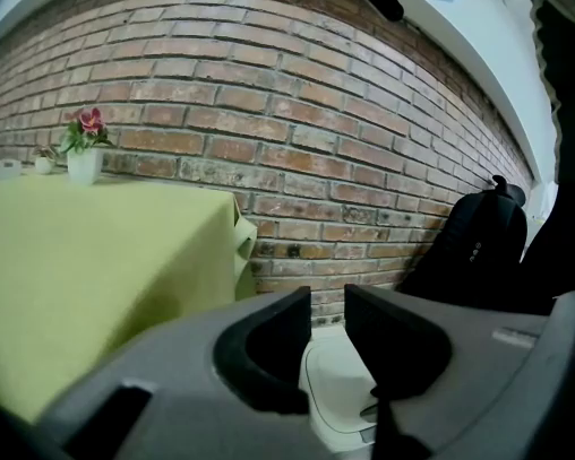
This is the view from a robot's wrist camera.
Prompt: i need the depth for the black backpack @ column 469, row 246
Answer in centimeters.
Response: About 40.8 cm

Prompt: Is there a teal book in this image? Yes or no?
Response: No

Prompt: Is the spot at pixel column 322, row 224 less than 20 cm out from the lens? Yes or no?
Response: No

